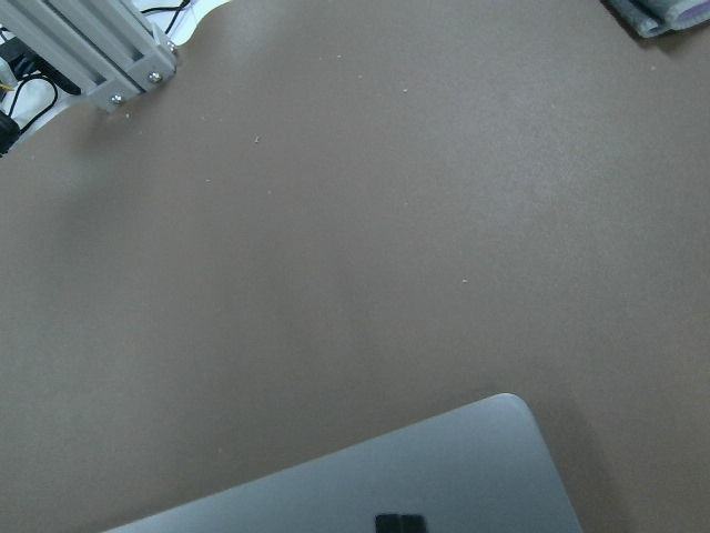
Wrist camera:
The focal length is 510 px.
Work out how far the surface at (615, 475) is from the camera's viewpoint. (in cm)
20.3
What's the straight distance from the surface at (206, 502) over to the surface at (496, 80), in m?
0.266
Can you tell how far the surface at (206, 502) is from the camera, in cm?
24.9
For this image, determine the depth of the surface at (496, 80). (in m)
0.284
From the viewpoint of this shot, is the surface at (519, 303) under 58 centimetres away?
Yes
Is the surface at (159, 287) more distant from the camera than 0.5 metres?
No
